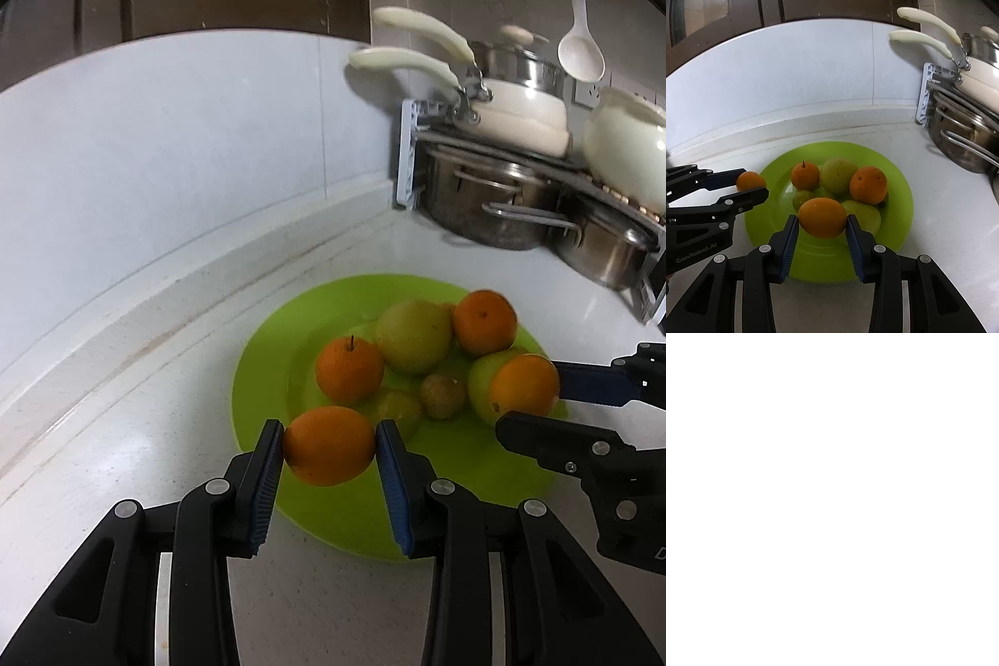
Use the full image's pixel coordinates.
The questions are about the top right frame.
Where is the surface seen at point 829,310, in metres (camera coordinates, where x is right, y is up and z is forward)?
(0.000, -0.140, 0.107)

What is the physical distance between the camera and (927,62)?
0.272 metres

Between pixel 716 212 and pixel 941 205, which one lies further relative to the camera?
pixel 941 205

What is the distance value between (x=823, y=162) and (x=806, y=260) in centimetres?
15.6

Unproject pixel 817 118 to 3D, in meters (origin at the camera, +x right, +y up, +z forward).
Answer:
(-0.031, 0.103, 0.321)

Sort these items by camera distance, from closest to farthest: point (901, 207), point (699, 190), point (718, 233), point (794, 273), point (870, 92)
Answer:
point (718, 233) < point (794, 273) < point (901, 207) < point (699, 190) < point (870, 92)

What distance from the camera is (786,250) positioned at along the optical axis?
74 mm

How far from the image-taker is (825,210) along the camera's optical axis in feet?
0.348

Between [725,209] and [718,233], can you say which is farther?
[725,209]

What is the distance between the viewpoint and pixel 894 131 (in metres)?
0.338

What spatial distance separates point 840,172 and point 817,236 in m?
0.087

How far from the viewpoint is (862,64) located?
0.272 meters

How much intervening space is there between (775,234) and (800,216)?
0.028m

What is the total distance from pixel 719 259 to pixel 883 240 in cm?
14.9

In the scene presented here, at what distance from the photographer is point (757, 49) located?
0.209 metres

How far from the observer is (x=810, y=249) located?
0.496 feet

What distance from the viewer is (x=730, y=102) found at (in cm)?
26.0

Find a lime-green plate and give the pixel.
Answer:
[899,168]
